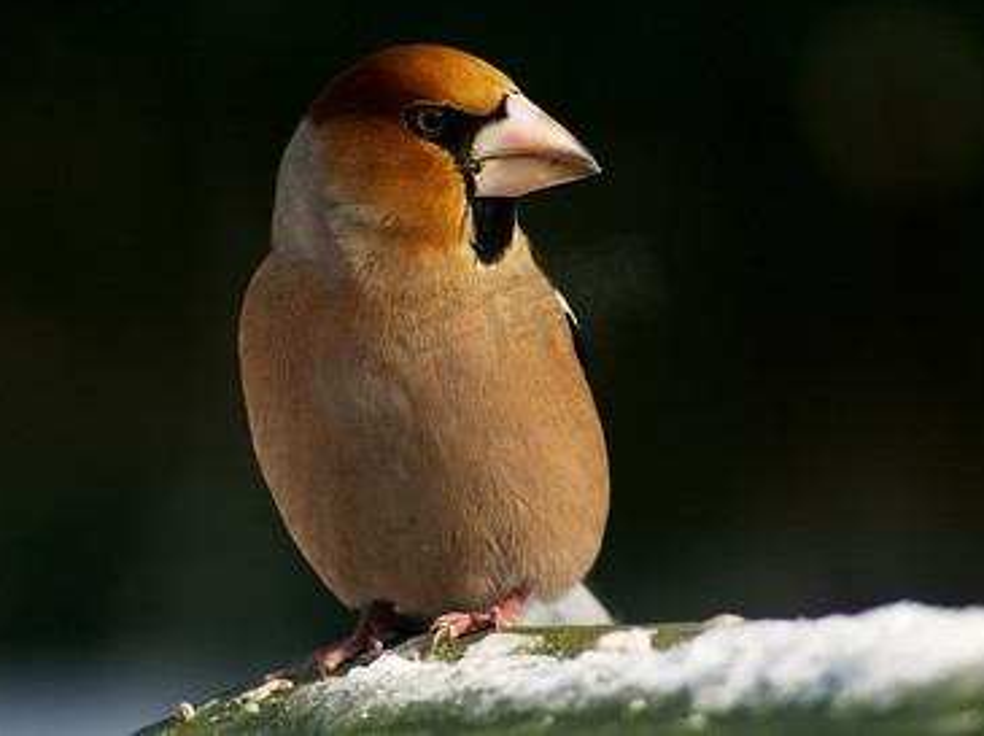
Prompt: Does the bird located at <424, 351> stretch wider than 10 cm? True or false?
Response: False

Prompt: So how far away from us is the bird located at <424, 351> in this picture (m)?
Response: 0.442 m

